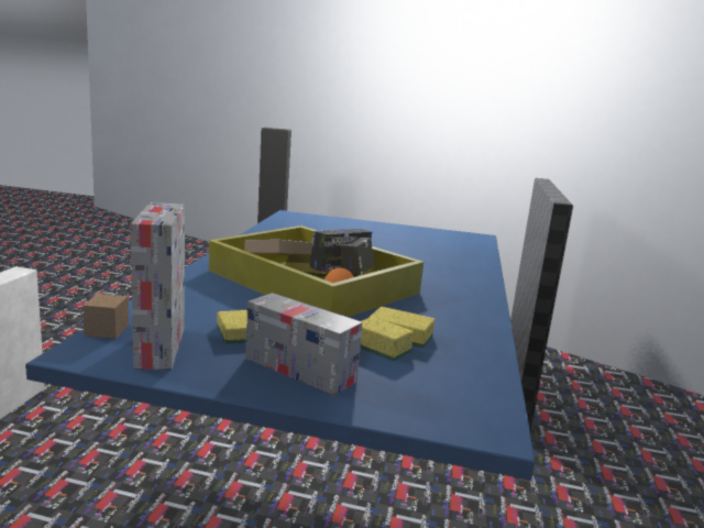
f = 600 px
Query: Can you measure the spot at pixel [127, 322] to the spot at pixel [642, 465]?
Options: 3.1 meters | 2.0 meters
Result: 2.0 meters
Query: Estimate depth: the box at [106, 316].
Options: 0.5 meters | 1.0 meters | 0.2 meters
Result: 1.0 meters
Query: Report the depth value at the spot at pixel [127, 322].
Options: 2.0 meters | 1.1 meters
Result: 1.1 meters
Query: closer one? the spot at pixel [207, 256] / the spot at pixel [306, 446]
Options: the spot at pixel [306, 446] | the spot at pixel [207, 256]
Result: the spot at pixel [207, 256]
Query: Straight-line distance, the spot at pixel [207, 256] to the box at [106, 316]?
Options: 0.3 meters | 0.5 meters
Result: 0.5 meters
